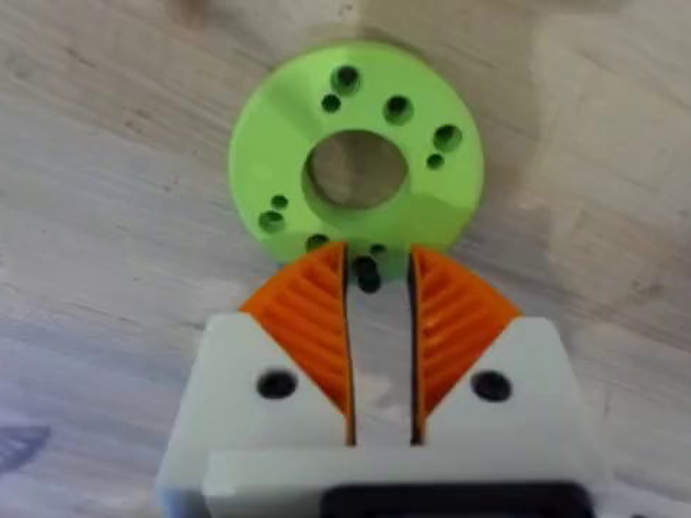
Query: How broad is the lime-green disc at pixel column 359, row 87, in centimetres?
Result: 8.6 centimetres
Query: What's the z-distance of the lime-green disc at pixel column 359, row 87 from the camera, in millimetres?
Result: 170 millimetres
